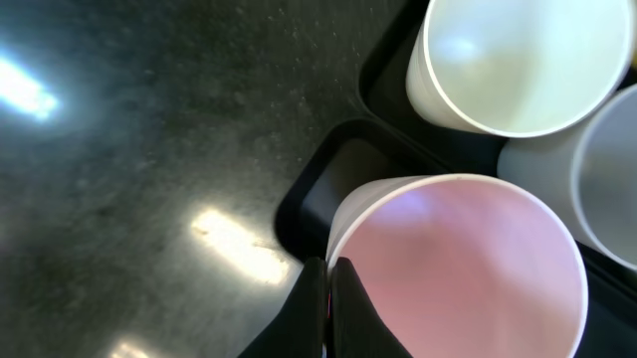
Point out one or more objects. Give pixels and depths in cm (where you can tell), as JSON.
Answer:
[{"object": "black tray", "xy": [323, 174], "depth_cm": 21.1}, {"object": "pink cup", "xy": [458, 268]}]

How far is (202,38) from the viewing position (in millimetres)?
212

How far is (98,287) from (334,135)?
0.194 meters

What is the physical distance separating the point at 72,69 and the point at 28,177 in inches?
3.20

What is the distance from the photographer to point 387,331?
0.210ft

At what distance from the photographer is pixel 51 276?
0.223 metres

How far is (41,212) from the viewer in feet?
0.732

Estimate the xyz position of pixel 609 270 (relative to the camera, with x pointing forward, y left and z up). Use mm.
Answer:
(198, -185, -57)

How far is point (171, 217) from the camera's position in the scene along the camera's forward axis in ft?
0.715

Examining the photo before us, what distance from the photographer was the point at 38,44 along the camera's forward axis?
0.711 feet

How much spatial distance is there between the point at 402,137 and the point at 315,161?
0.192ft

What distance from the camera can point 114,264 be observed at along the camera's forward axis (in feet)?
0.727

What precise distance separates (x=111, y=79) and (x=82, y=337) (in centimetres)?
18.1

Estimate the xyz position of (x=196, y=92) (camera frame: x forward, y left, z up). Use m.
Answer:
(0.214, 0.076, 0.058)

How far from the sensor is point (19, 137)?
22.0 cm
